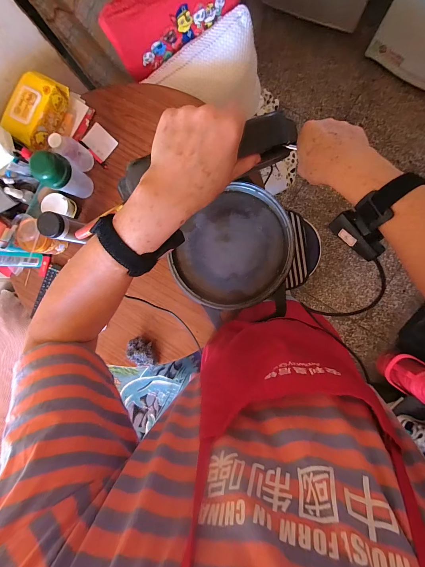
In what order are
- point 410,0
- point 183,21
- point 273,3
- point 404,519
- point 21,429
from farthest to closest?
1. point 273,3
2. point 410,0
3. point 183,21
4. point 21,429
5. point 404,519

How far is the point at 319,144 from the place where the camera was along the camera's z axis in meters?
0.316

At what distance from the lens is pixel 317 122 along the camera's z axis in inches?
13.15

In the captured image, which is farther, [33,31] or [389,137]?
[389,137]

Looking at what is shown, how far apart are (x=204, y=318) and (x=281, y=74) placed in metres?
1.472

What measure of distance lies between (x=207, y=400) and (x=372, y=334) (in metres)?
1.407

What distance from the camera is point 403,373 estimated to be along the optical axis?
1114mm

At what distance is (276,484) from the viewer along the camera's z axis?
199 millimetres

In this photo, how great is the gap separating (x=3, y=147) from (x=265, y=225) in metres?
0.698

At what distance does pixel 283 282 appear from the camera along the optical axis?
65.5 cm

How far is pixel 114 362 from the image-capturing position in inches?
30.19

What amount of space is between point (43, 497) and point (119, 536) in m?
0.065

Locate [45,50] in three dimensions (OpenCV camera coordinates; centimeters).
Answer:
(-47.4, -65.9, 69.8)

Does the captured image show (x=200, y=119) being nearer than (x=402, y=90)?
Yes

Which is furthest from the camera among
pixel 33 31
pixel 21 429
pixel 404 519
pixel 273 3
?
pixel 273 3

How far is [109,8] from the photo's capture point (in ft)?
2.062

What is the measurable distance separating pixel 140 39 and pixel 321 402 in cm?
99.4

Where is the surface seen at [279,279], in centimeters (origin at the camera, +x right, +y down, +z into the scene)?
(18.0, -1.0, 65.7)

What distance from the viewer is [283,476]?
0.672 ft

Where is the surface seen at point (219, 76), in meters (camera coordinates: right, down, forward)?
(0.024, -0.665, 0.794)

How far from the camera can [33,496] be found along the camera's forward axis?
186 millimetres

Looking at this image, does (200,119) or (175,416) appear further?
(175,416)

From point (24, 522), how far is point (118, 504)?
2.52 inches
